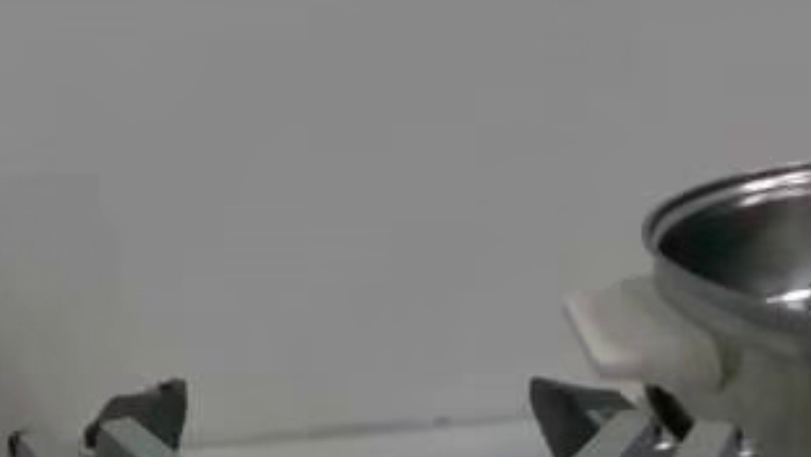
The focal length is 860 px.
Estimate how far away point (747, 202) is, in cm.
45.1
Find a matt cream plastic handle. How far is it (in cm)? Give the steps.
Pixel: (648, 346)
Edge pixels: (588, 358), (695, 326)
Span in pixels = sqrt((695 - 588)**2 + (358 - 326)**2) = 112 px
True span ~ 4.3 cm
Depth = focal length * true span / span in pixels = 860 * 4.3 / 112 = 33.0 cm
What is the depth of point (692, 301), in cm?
33.2
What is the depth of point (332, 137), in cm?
67.4
